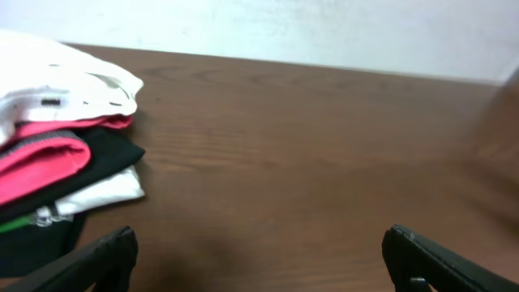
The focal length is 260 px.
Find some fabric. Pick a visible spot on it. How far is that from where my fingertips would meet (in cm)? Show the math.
Where the fingertips would meet: pixel (259, 239), depth ≈ 9.5 cm
Fabric: pixel (42, 159), depth ≈ 18.7 cm
Ahead = object depth − fingertip depth = 18.7 − 9.5 = 9.2 cm
Right of the fingertips ≈ -15.7 cm
Down from the fingertips ≈ -2.5 cm
Total distance = √(ahead² + right² + down²) = √(9.2² + (-15.7)² + (-2.5)²) = 18.4 cm
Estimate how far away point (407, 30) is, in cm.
67.3
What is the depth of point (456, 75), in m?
0.806
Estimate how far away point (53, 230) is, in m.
0.210
